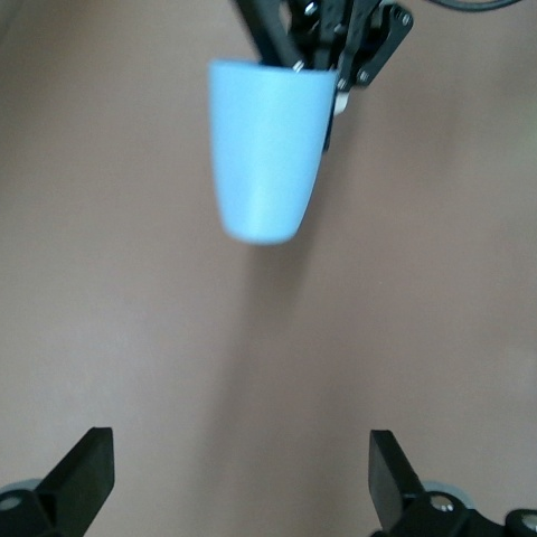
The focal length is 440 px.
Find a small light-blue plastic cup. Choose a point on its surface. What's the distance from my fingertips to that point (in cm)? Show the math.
Where the fingertips would meet: pixel (243, 437), depth ≈ 16.4 cm
Small light-blue plastic cup: pixel (271, 112), depth ≈ 30.3 cm
Ahead = object depth − fingertip depth = 30.3 − 16.4 = 13.9 cm
Right of the fingertips ≈ 1.1 cm
Down from the fingertips ≈ -17.5 cm
Straight-line distance = √(ahead² + right² + down²) = √(13.9² + 1.1² + (-17.5)²) = 22.4 cm
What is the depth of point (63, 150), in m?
0.565
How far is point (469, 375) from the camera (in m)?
0.619
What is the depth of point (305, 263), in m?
0.603
